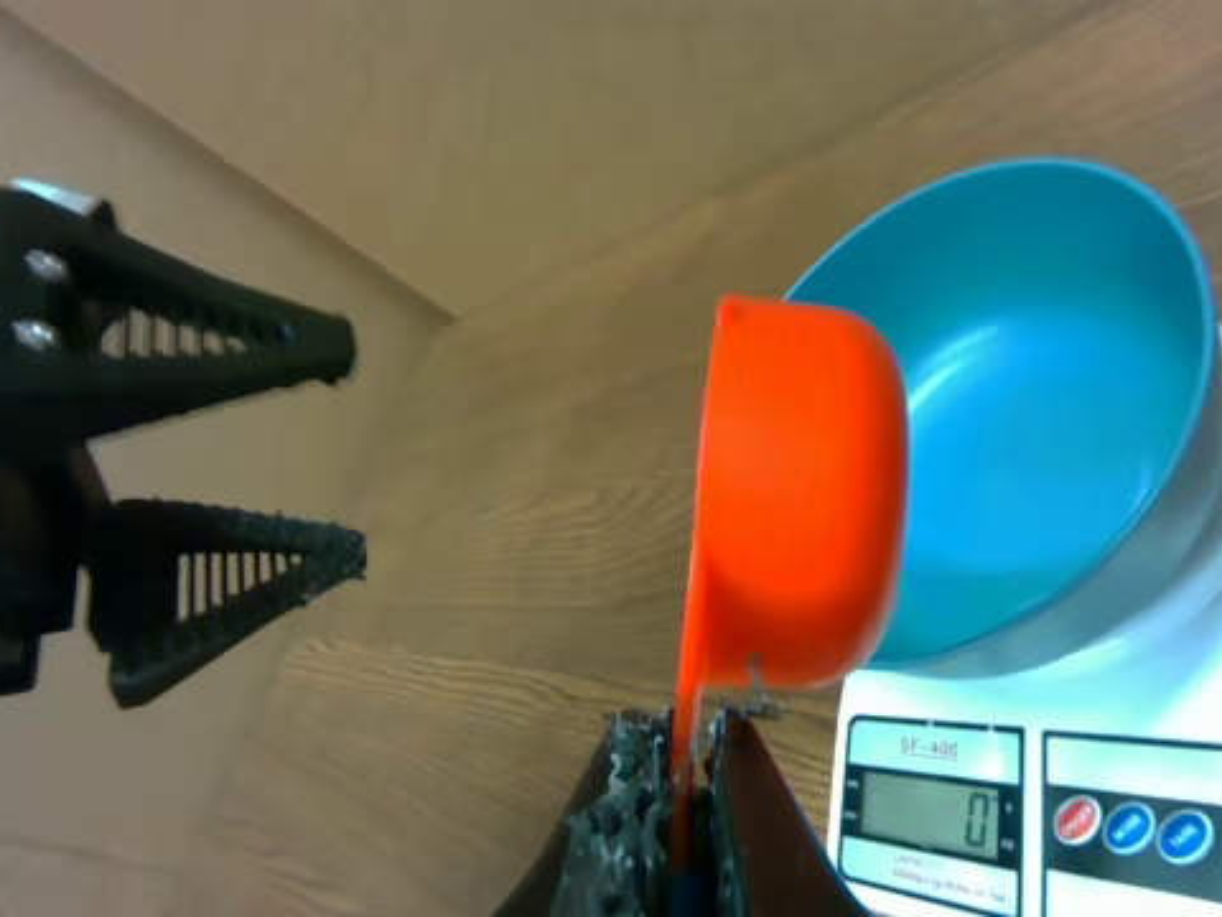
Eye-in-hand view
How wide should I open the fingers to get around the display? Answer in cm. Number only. 2.2
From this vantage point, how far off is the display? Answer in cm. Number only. 27.3
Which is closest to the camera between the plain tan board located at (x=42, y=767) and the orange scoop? orange scoop
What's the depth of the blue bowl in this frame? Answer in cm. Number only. 28.7
